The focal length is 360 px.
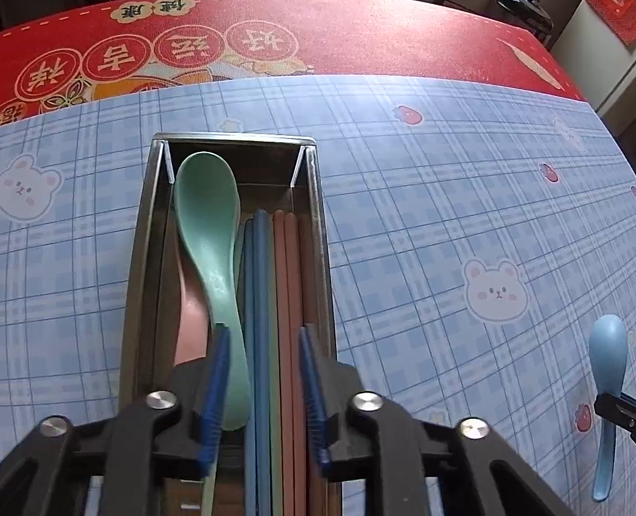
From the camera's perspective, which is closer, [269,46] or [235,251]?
[235,251]

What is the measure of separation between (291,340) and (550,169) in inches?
13.63

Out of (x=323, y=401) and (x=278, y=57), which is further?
(x=278, y=57)

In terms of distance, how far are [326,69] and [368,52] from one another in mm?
71

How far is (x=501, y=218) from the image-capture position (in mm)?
279

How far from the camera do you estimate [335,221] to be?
0.776ft

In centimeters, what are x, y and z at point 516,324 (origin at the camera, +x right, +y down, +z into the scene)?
(15.3, 5.1, 24.0)

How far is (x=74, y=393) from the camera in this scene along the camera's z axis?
153 mm

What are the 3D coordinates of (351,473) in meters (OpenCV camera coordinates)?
(0.009, 0.046, 0.067)

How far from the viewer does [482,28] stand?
467 millimetres

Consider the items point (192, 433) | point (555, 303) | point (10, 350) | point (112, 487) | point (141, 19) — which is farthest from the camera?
point (141, 19)

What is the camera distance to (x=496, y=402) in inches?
8.33

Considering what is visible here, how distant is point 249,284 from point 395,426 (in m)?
0.141

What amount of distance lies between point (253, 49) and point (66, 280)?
0.870 ft

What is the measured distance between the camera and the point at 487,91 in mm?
366

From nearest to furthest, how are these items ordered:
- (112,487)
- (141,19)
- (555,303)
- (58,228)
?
(112,487) < (58,228) < (555,303) < (141,19)

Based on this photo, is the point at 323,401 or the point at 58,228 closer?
the point at 323,401

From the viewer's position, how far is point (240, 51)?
0.293 metres

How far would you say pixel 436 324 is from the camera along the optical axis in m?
0.224

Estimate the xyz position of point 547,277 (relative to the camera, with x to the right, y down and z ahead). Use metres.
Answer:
(0.202, 0.019, 0.267)

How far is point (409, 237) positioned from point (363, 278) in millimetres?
50

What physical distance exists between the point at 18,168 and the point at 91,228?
93 mm

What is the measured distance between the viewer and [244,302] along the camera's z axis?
19.6 centimetres
